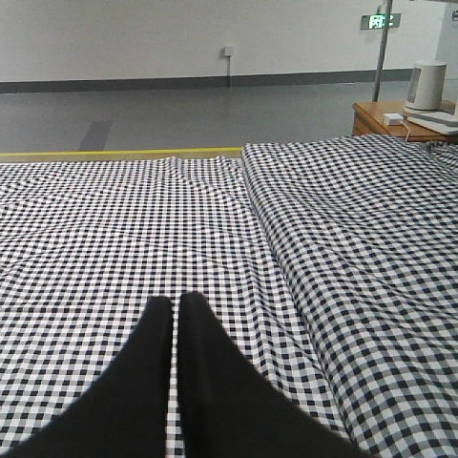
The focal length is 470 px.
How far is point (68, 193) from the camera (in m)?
1.29
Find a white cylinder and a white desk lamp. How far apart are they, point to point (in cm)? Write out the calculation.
White cylinder: at (425, 95), depth ≈ 180.8 cm
White desk lamp: at (446, 123), depth ≈ 167.0 cm
Gap in the image plane ≈ 13.2 cm
Depth gap = 180.8 − 167.0 = 13.8 cm
Distance = √(gap in the image plane² + depth gap²) = √(13.2² + 13.8²) = 19.1 cm
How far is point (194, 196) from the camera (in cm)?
124.5
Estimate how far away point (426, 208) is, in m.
0.95
